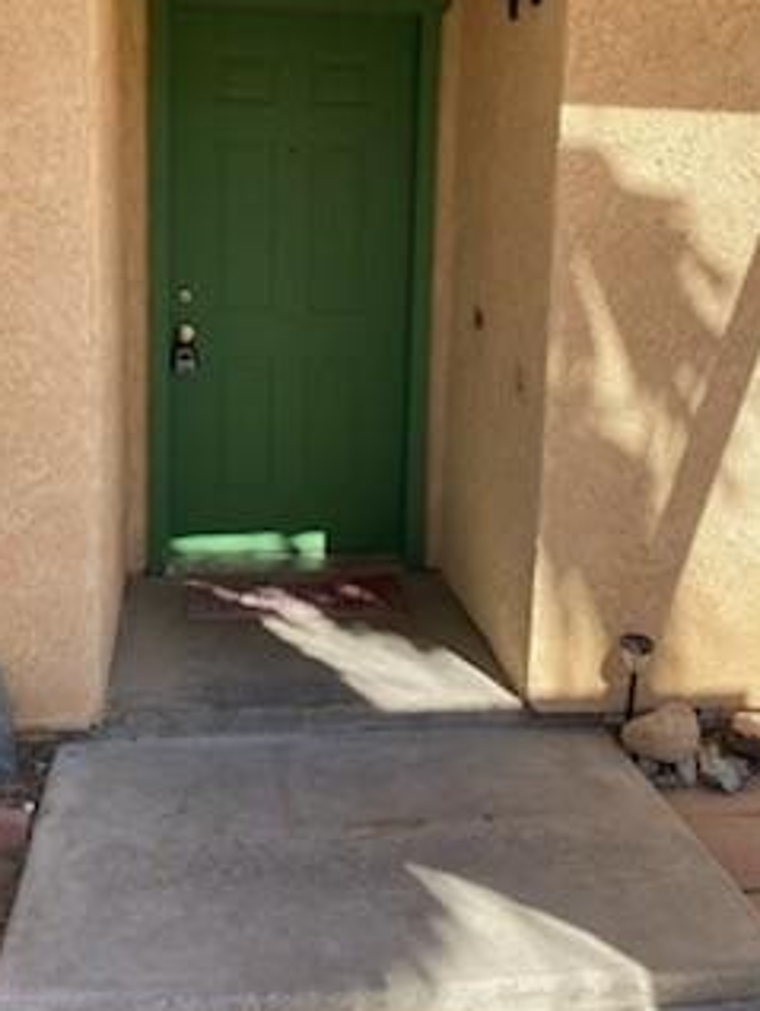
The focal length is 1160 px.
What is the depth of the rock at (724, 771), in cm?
408.2
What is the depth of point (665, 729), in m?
4.105
